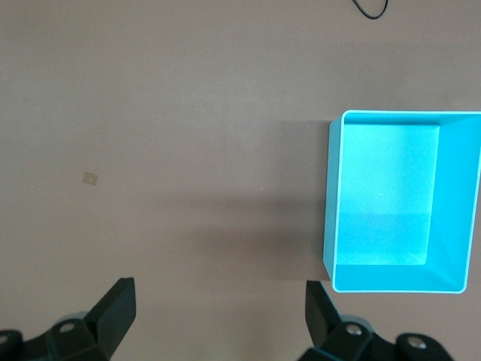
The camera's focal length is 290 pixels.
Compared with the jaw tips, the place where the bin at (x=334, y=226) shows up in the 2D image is higher.
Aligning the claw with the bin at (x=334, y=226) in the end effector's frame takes 17.8 cm to the right and 6.1 cm down.
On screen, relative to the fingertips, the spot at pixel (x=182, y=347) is lower.
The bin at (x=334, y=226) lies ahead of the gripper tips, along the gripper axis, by 34.6 cm.
